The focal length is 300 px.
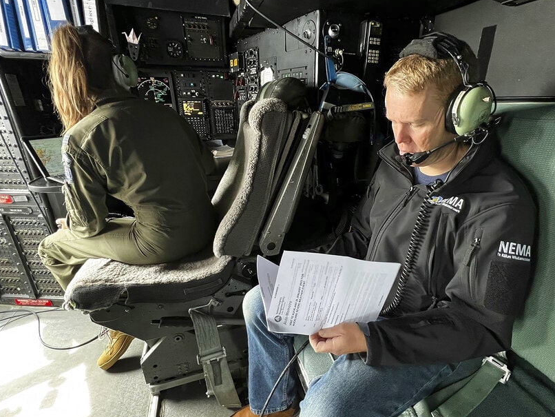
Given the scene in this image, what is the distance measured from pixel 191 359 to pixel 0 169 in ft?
5.18

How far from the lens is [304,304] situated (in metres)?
0.71

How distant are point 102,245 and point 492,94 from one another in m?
1.48

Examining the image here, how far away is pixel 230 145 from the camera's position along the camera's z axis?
2.60 m

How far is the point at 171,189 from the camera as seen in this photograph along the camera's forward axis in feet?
4.11

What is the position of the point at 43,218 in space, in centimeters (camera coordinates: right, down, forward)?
(-139, 6, 193)

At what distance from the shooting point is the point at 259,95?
1.38m

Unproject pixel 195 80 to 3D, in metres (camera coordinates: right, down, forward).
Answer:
(-0.61, -0.98, 2.37)

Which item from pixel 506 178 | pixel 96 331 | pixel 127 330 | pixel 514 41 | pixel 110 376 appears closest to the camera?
pixel 506 178

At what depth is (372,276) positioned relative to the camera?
696mm

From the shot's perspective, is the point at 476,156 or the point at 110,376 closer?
the point at 476,156

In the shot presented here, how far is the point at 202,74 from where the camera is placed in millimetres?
2365

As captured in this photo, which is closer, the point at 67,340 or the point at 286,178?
the point at 286,178

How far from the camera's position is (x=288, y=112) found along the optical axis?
105cm

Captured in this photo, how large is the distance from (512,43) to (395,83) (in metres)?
0.61

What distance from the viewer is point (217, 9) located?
215cm

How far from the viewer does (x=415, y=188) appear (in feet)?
2.66

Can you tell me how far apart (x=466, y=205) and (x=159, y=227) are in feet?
3.62

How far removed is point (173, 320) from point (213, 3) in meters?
2.06

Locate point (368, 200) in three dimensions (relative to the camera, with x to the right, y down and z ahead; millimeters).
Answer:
(326, -29, 1042)

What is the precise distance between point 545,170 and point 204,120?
7.32 feet

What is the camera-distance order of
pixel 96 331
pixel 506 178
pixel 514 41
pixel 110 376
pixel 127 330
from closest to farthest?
pixel 506 178 → pixel 514 41 → pixel 127 330 → pixel 110 376 → pixel 96 331

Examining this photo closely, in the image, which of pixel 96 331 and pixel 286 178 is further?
pixel 96 331
